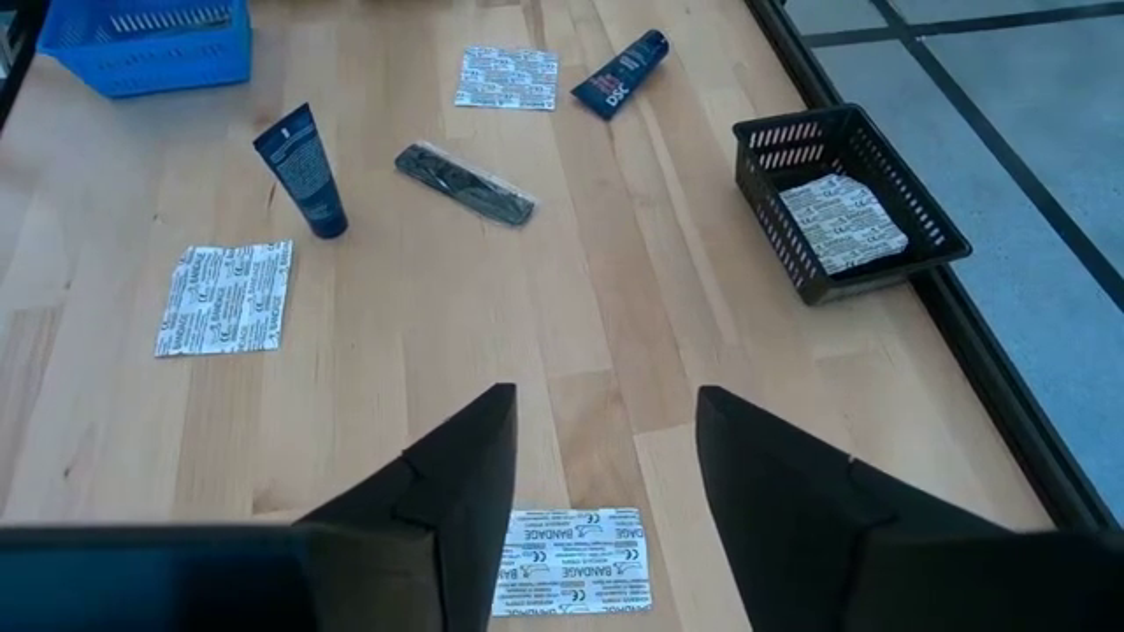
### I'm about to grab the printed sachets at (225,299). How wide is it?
8.6 centimetres

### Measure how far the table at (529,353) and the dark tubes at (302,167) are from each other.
19.8 centimetres

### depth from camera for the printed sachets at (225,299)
40.9 centimetres

